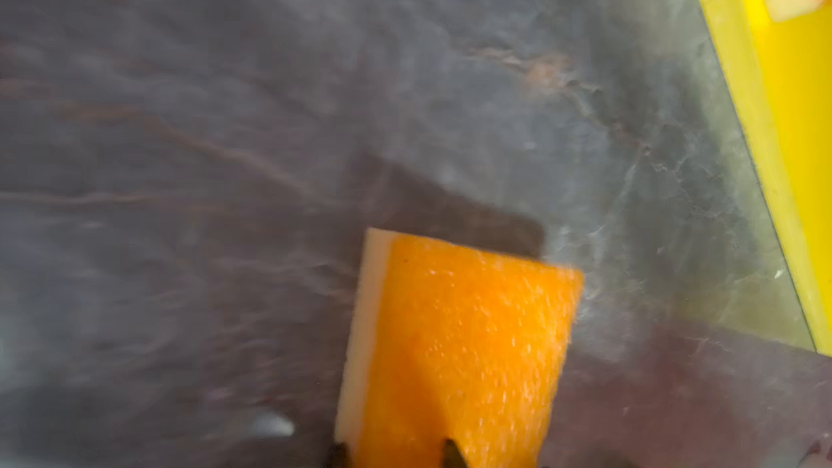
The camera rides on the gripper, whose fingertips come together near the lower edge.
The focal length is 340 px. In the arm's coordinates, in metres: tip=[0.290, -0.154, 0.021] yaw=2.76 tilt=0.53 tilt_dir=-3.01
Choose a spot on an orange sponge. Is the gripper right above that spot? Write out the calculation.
Orange sponge: pixel (459, 344)
Spot straight below the gripper: (392, 463)
Offset right in the picture ≈ 0.016 m
Offset up in the picture ≈ 0.032 m
Picture right, in the arm's axes = (cos(yaw), sin(yaw)) = (cos(2.76), sin(2.76)) = (-0.928, 0.372)
Picture up, in the arm's axes = (-sin(yaw), cos(yaw)) = (-0.372, -0.928)
Move = offset right * picture right + offset up * picture up = 0.016 * (-0.928, 0.372) + 0.032 * (-0.372, -0.928) = (-0.027, -0.024) m
Goal = tip + move = (0.290, -0.154) + (-0.027, -0.024) = (0.263, -0.178) m
Distance to move = sqrt((-0.027)^2 + (-0.024)^2) = 0.036 m
Lined up (within 0.02 m)? 0.036 >= 0.02, so no
